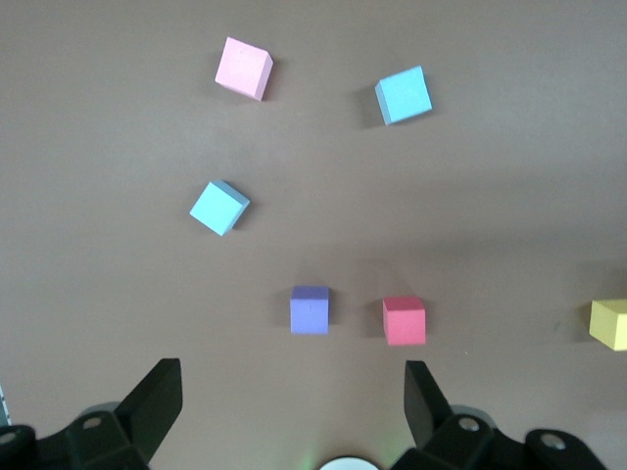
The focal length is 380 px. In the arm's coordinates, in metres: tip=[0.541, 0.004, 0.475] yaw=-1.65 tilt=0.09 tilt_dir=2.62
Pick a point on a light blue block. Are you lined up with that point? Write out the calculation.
Light blue block: at (218, 208)
Going straight down, the gripper lands at: (322, 226)
Error right in the image ≈ -0.155 m
Error up in the image ≈ 0.040 m
Image right, in the arm's axes = (cos(yaw), sin(yaw)) = (cos(-1.65), sin(-1.65)) = (-0.079, -0.997)
Image up, in the arm's axes = (-sin(yaw), cos(yaw)) = (0.997, -0.079)
Move = error right × image right + error up × image up = -0.155 × (-0.079, -0.997) + 0.040 × (0.997, -0.079) = (0.052, 0.151) m
Goal = tip + move = (0.541, 0.004) + (0.052, 0.151) = (0.593, 0.155) m
Distance to move = √(0.052² + 0.151²) = 0.160 m
Lined up (within 0.02 m)? 0.160 ≥ 0.02, so no
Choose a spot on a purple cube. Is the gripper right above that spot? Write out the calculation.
Purple cube: at (310, 299)
Going straight down, the gripper lands at: (322, 226)
Error right in the image ≈ -0.020 m
Error up in the image ≈ -0.110 m
Image right, in the arm's axes = (cos(yaw), sin(yaw)) = (cos(-1.65), sin(-1.65)) = (-0.079, -0.997)
Image up, in the arm's axes = (-sin(yaw), cos(yaw)) = (0.997, -0.079)
Move = error right × image right + error up × image up = -0.020 × (-0.079, -0.997) + (-0.110) × (0.997, -0.079) = (-0.108, 0.029) m
Goal = tip + move = (0.541, 0.004) + (-0.108, 0.029) = (0.433, 0.033) m
Distance to move = √((-0.108)² + 0.029²) = 0.112 m
Lined up (within 0.02 m)? 0.112 ≥ 0.02, so no
